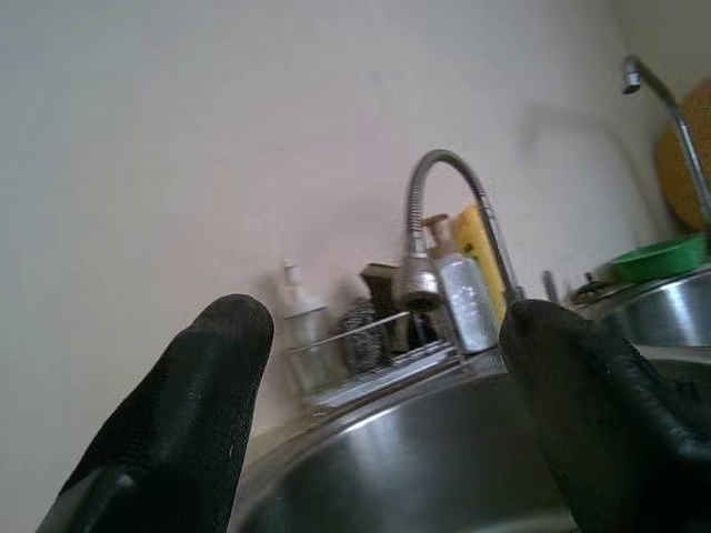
For the spot at (x=692, y=231) versus the spot at (x=298, y=248), closer to the camera is the spot at (x=298, y=248).
From the viewpoint of this photo, the spot at (x=680, y=211) is 845 millimeters away.
The vector from the spot at (x=692, y=231) to the spot at (x=298, y=248) has a length of 736 millimeters.
From the spot at (x=370, y=19) to the spot at (x=637, y=177) it is 575 millimeters.
The estimated distance from the spot at (x=680, y=211) to the spot at (x=610, y=274) is 228 millimeters.
Measured from the camera, the spot at (x=610, y=274) is 763 millimeters away.
In this image, the depth of the spot at (x=370, y=19) is roughly 755 millimeters.
